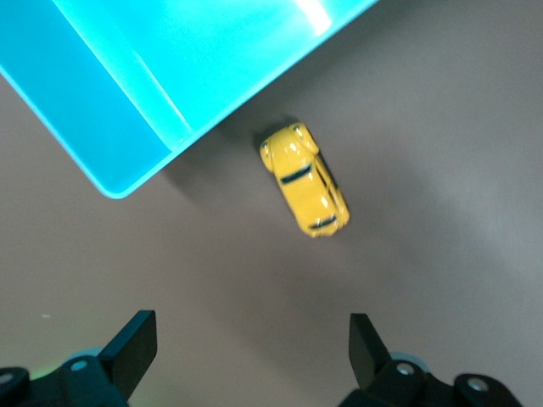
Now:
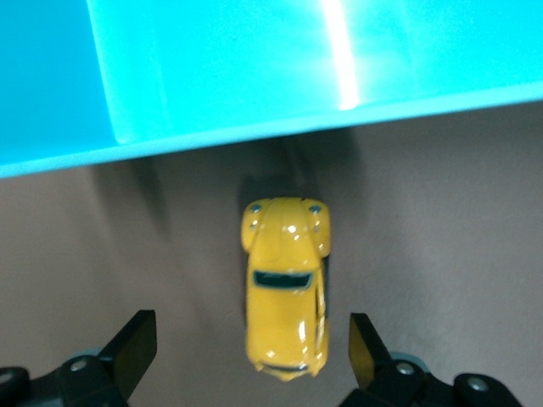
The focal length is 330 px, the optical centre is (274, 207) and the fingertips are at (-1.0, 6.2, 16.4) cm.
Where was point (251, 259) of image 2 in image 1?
[276, 173]
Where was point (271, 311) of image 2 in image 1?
[299, 194]
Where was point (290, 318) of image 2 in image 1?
[311, 194]
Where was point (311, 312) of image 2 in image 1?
[322, 186]
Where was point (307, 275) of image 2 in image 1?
[308, 165]
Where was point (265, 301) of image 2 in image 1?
[294, 190]
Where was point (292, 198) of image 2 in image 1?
[282, 129]
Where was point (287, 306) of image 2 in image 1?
[307, 188]
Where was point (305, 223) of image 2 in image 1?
[294, 138]
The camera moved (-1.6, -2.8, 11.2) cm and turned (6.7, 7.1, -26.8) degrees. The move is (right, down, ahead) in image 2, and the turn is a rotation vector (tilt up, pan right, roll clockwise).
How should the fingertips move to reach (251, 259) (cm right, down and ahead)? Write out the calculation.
Match in image 1: (276, 173)
Lens distortion: small
Without the rotation = (276, 173) rotated by (-6.7, -7.1, 26.8) degrees = (243, 205)
Shift in y = 205 - 259 = -54 px
Pixels from centre = 205 - 207 = -2 px
Depth = (focal length * move down - pixels from centre * move ahead) / shift = (330 * (-2.8) - (-2) * 11.2) / (-54) = (-924 - (-22.4)) / (-54) = -901.6 / (-54) = 16.7 cm
Right of the camera = (x - centre x) * depth / focal length = (251 - 274) * 16.7 / 330 = -1.2 cm
Down from the camera = (y - centre y) * depth / focal length = (259 - 207) * 16.7 / 330 = 2.6 cm
Offset = (right, down, depth) - fingertips = (-1.2, 2.6, 16.7) - (-1.0, 6.2, 16.4) = (-0.2, -3.6, 0.3) cm
Between the fingers? no
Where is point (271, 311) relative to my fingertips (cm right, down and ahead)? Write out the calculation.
Match in image 1: (299, 194)
Lens distortion: small
Without the rotation = (299, 194) rotated by (-6.7, -7.1, 26.8) degrees = (254, 235)
Shift in y = 235 - 311 = -76 px
Pixels from centre = 235 - 207 = 28 px
Depth = (focal length * move down - pixels from centre * move ahead) / shift = (330 * (-2.8) - 28 * 11.2) / (-76) = (-924 - 313.6) / (-76) = -1237.6 / (-76) = 16.3 cm
Right of the camera = (x - centre x) * depth / focal length = (271 - 274) * 16.3 / 330 = -0.1 cm
Down from the camera = (y - centre y) * depth / focal length = (311 - 207) * 16.3 / 330 = 5.1 cm
Offset = (right, down, depth) - fingertips = (-0.1, 5.1, 16.3) - (-1.0, 6.2, 16.4) = (0.9, -1.1, -0.1) cm
Between the fingers? maybe
